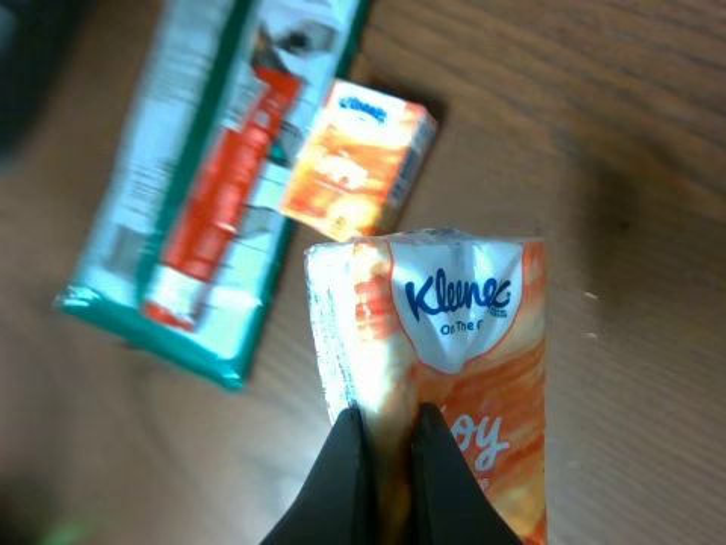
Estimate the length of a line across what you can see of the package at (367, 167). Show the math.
Actual span ≈ 5.6 cm
Edges: (308, 141), (410, 186)
Span in pixels = √((410 - 308)² + (186 - 141)²) = 111 px
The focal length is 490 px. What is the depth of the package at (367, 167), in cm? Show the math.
Distance = focal length · actual span / span in pixels = 490 · 5.6 / 111 = 24.7 cm
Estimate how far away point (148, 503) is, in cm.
29.5
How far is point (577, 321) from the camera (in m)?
0.22
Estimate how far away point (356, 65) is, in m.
0.27
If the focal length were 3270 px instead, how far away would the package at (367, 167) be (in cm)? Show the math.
Distance = focal length · actual span / span in pixels = 3270 · 5.6 / 111 = 165.0 cm
